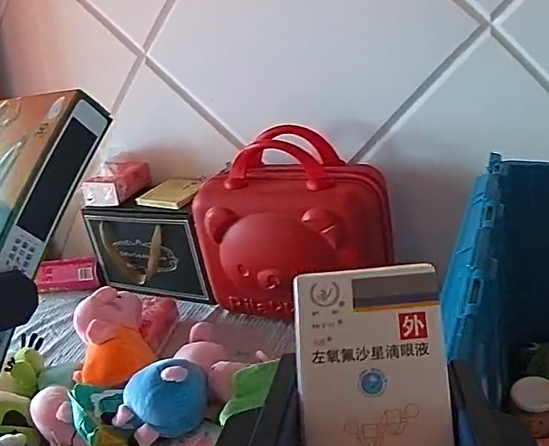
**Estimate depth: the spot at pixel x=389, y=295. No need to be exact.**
Roughly 11 cm.

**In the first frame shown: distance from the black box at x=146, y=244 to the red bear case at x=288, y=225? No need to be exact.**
Just about 33 cm.

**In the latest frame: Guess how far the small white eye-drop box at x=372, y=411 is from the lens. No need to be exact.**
10 cm, roughly.

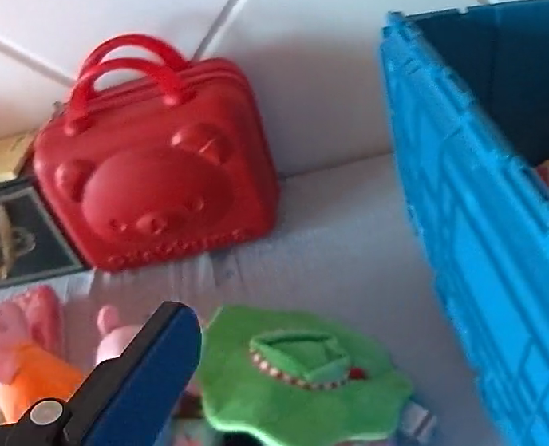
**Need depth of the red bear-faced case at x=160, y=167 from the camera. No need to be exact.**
57 cm.

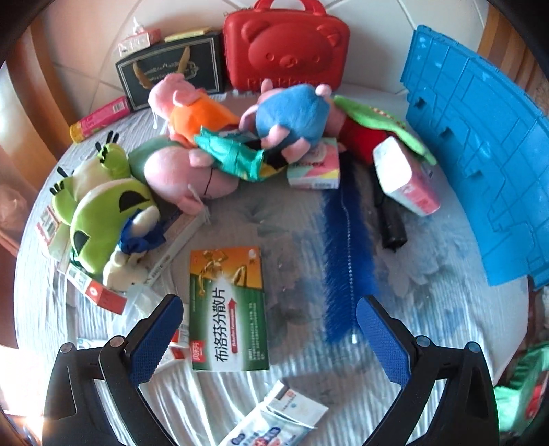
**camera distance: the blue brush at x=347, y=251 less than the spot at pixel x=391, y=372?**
No

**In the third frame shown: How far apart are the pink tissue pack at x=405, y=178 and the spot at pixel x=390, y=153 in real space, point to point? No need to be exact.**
Close to 5 cm.

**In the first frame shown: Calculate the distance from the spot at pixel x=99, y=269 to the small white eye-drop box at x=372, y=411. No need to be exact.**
That's roughly 101 cm.

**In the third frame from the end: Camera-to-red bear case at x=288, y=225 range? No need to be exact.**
Depth: 73 cm.

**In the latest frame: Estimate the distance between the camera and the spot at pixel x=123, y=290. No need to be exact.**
I'd estimate 20 cm.

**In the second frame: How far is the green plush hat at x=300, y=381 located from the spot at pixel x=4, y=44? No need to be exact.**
Close to 59 cm.

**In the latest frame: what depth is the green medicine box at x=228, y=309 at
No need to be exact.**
22 cm from the camera.

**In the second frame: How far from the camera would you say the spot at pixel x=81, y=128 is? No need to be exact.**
Depth: 56 cm.

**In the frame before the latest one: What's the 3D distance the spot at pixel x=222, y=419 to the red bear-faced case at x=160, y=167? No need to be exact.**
29 cm

